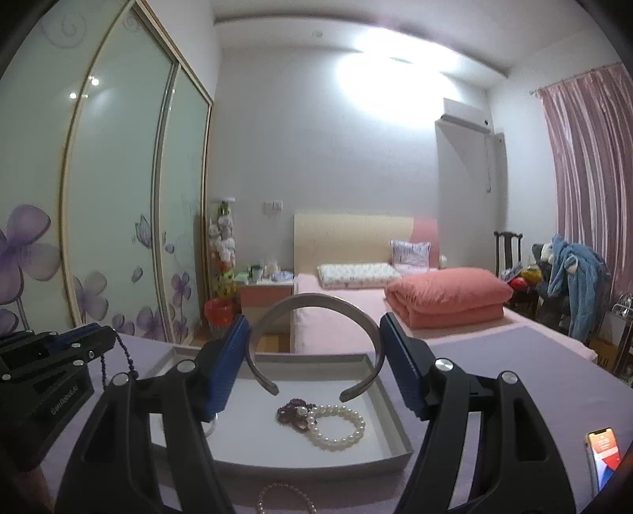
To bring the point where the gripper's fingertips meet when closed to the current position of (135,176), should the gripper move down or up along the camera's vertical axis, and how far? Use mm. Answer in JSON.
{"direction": "up", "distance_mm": 492}

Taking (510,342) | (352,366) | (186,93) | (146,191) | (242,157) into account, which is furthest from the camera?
(242,157)

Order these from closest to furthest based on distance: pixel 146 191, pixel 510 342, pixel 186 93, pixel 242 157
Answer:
pixel 510 342
pixel 146 191
pixel 186 93
pixel 242 157

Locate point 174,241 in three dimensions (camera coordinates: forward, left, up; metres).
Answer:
(1.559, 1.027, 0.121)

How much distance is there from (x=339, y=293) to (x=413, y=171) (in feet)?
4.883

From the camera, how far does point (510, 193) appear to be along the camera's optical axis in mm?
2151

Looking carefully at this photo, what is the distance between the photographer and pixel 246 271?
2.188 m

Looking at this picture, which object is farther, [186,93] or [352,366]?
[186,93]

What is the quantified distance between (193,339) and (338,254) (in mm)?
1474

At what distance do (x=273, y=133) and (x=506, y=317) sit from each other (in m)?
2.396

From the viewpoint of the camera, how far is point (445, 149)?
2206 millimetres

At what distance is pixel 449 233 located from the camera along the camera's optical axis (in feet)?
7.604

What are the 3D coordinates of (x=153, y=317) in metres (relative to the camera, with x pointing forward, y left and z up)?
(1.261, 1.027, -0.378)

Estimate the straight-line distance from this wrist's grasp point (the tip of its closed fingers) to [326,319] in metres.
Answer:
1.199

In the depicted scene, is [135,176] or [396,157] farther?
[396,157]

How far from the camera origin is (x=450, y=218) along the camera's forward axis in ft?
7.547

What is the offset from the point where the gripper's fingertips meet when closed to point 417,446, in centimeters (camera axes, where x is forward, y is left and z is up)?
(6.0, -11.1, -17.1)

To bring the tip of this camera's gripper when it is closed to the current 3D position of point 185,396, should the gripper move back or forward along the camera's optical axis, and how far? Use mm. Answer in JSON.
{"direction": "back", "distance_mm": 72}

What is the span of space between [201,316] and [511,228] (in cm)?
350.2

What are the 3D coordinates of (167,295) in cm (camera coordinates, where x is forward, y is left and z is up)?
(143.6, 101.4, -25.8)

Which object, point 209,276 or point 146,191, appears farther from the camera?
point 209,276

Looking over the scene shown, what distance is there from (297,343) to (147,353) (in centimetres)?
77.8

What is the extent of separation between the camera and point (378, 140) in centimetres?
215.2

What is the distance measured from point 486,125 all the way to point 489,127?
0.227ft

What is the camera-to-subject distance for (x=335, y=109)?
208.4 centimetres

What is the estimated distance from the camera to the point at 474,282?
1124 millimetres

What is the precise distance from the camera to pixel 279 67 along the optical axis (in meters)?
1.975
